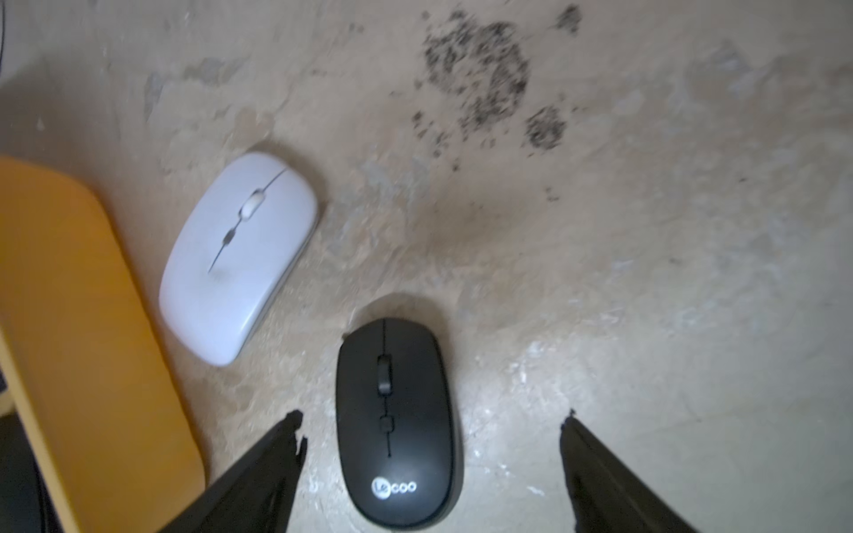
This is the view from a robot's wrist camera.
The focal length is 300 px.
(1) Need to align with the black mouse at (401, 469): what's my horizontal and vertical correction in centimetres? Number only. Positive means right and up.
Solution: [-1.1, -5.0]
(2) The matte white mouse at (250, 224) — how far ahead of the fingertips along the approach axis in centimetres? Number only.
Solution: 7.6
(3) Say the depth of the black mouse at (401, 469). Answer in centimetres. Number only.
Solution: 13.6
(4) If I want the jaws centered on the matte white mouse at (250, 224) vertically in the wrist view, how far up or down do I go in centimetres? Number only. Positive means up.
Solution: +3.9
